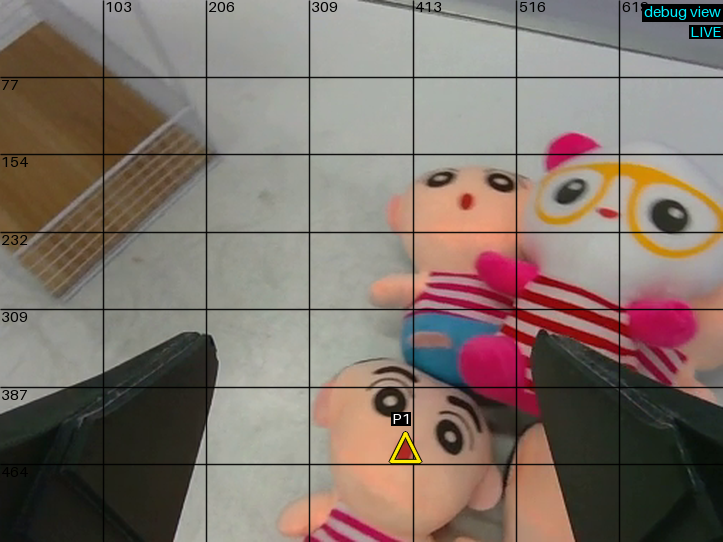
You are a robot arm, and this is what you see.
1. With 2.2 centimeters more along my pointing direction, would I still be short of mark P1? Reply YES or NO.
YES
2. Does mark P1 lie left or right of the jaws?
right
